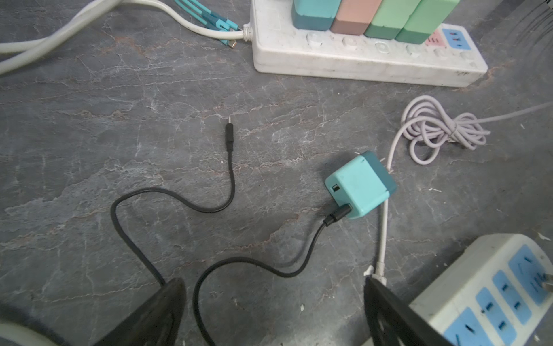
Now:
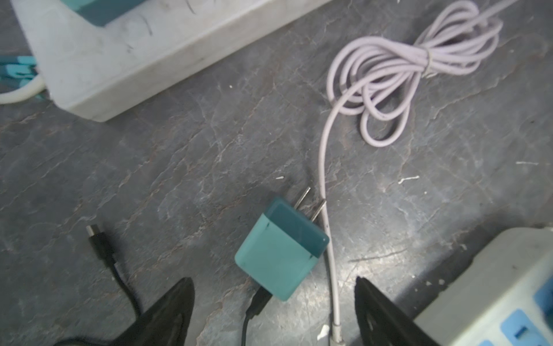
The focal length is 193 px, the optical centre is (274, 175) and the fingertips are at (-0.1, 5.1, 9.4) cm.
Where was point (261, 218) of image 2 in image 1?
[357, 157]
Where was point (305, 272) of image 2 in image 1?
[380, 199]
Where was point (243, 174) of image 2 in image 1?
[334, 140]
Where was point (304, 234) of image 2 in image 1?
[383, 176]
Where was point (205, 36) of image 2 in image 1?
[347, 59]
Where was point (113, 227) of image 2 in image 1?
[237, 130]
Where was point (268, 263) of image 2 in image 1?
[358, 184]
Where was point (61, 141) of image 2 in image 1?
[224, 68]
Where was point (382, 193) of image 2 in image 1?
[418, 191]
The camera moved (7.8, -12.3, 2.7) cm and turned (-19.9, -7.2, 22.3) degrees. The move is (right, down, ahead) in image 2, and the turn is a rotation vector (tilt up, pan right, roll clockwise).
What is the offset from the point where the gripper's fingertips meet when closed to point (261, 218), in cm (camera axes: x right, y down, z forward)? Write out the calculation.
Match in image 1: (357, 157)
Lens distortion: small
Corrected for the turn = (357, 157) rotated by (19.9, 7.2, -22.3) degrees = (370, 38)
Disparity in y = 38 − 218 = -180 px
Pixels from centre = 38 − 175 = -137 px
Depth = (focal length × move down − pixels from centre × move ahead) / disparity = (193 × (-12.3) − (-137) × 2.7) / (-180) = (-2373.9 − (-369.9)) / (-180) = -2004 / (-180) = 11.1 cm
Right of the camera ≈ -0.7 cm
Down from the camera ≈ 2.3 cm
Offset = (right, down, depth) − fingertips = (-0.7, 2.3, 11.1) − (-0.1, 5.1, 9.4) = (-0.6, -2.8, 1.7) cm
Is that point where the fingertips would close? no
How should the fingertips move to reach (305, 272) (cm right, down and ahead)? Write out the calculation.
Match in image 1: (380, 199)
Lens distortion: small
Corrected for the turn = (380, 199) rotated by (19.9, 7.2, -22.3) degrees = (409, 78)
Disparity in y = 78 − 272 = -194 px
Pixels from centre = 78 − 175 = -97 px
Depth = (focal length × move down − pixels from centre × move ahead) / disparity = (193 × (-12.3) − (-97) × 2.7) / (-194) = (-2373.9 − (-261.9)) / (-194) = -2112 / (-194) = 10.9 cm
Right of the camera ≈ 1.7 cm
Down from the camera ≈ 5.1 cm
Offset = (right, down, depth) − fingertips = (1.7, 5.1, 10.9) − (-0.1, 5.1, 9.4) = (1.8, 0.0, 1.5) cm
Is that point where the fingertips would close? maybe
